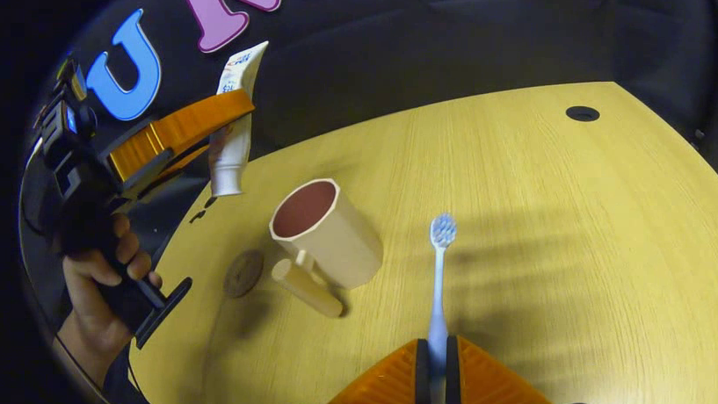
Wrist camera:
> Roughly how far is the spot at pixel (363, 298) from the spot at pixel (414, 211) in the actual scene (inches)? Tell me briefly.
roughly 5.0 inches
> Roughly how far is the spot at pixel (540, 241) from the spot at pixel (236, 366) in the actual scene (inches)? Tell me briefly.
roughly 15.3 inches
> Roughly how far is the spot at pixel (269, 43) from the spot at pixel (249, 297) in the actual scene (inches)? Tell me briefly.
roughly 17.9 inches
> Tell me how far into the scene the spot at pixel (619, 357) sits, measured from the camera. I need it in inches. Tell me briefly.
About 4.2 inches from the camera.
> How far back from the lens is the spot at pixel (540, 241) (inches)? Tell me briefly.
Approximately 8.5 inches.
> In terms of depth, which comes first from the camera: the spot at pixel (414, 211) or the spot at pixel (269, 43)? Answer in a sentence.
The spot at pixel (414, 211) is closer.
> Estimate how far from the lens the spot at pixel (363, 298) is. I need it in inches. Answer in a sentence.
The camera is 10.5 inches from the spot at pixel (363, 298).
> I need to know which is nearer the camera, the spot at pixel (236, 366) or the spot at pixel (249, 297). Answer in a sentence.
The spot at pixel (236, 366) is the nearer one.
